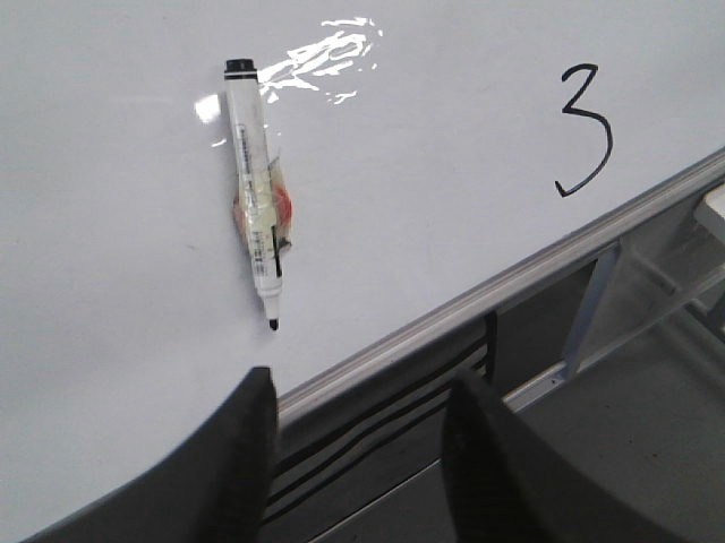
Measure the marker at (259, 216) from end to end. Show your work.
Actual span ≈ 13.8 cm
Edges: (237, 59), (275, 330)
Span in the image = √((275 - 237)² + (330 - 59)²) = 274 px
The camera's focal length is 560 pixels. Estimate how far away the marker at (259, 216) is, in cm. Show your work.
Depth = focal length × actual span / span in the image = 560 × 13.8 / 274 = 28.2 cm
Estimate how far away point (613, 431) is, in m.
1.128
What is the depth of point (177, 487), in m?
0.071
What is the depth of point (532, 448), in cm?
8.3
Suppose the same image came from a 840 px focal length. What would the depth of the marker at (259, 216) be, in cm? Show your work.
Depth = focal length × actual span / span in the image = 840 × 13.8 / 274 = 42.3 cm
